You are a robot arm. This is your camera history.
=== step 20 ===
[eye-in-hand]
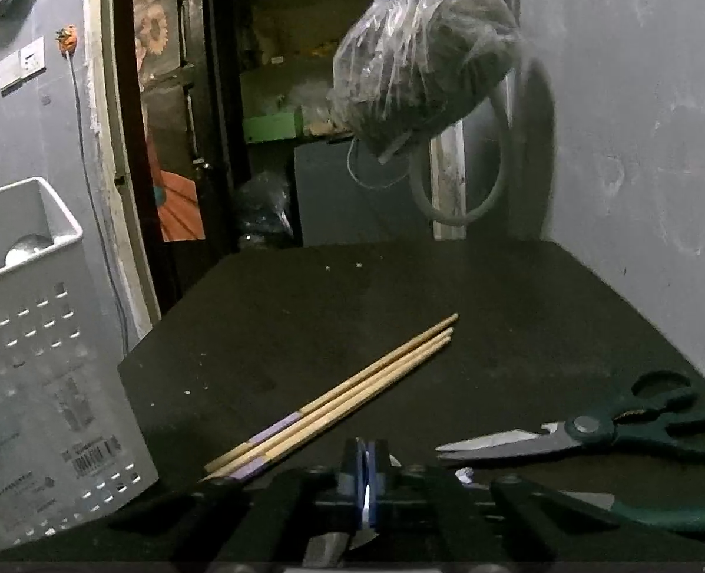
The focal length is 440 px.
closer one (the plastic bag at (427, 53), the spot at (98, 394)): The spot at (98, 394).
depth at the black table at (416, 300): 41.1cm.
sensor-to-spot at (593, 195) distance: 44.5cm.
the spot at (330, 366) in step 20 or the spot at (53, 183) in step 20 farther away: The spot at (53, 183) in step 20.
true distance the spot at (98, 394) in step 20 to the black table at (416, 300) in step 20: 29.7cm.
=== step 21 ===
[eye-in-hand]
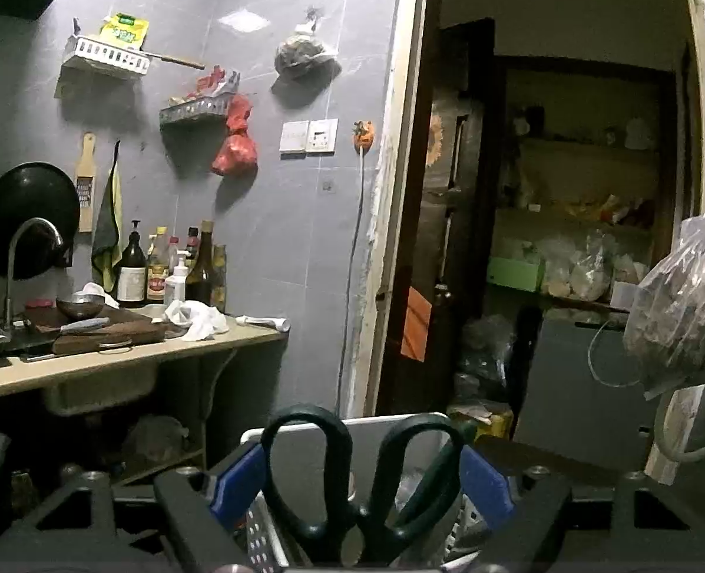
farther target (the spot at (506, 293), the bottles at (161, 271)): The spot at (506, 293).
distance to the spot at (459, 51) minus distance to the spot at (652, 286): 117.5cm.
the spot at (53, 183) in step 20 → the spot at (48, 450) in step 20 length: 97.7cm.
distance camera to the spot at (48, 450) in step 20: 15.4cm.
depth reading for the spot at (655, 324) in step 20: 32.2cm.
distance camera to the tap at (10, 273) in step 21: 84.3cm.
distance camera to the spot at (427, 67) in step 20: 48.0cm.
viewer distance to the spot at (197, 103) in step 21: 119.7cm.
